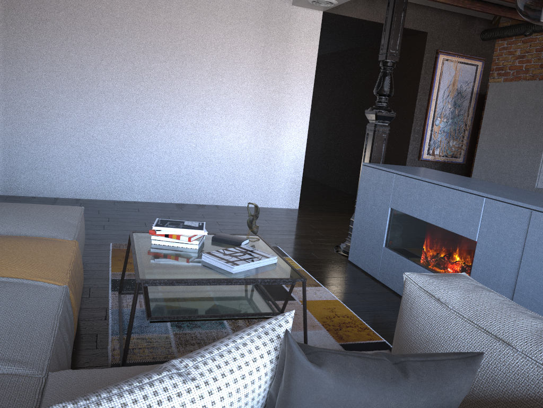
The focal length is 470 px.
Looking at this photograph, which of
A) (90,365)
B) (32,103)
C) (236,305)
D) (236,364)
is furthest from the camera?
(32,103)

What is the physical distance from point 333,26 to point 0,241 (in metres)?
5.41

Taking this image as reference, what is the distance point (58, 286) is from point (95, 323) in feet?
1.90

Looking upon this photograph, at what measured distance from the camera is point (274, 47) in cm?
553

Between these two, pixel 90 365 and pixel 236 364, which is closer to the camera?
pixel 236 364

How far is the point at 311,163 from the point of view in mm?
9482

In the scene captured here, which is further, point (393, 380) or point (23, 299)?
point (23, 299)

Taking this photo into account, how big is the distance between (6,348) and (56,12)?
4.39 metres

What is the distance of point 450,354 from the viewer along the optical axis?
37.2 inches

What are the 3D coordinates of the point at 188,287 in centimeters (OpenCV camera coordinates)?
(-44, 42, 247)

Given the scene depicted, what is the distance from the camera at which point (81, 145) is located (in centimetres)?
510

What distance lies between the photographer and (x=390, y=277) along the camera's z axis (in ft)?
11.1

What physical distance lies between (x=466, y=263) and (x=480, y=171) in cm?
340

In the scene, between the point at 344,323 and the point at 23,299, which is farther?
the point at 344,323

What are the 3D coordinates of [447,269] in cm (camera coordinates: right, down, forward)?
(107, 38, 284)

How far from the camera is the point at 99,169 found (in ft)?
17.1

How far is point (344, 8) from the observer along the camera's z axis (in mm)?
5695

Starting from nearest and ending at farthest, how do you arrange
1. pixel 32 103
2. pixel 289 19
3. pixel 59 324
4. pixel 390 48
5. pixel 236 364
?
pixel 236 364
pixel 59 324
pixel 390 48
pixel 32 103
pixel 289 19

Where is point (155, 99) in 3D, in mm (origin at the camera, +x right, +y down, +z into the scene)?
(-1295, -1199, 5233)

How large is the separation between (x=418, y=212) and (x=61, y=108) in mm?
3840

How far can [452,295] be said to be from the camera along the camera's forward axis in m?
1.44

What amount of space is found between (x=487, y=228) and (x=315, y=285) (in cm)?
121

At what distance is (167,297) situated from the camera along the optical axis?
7.59ft
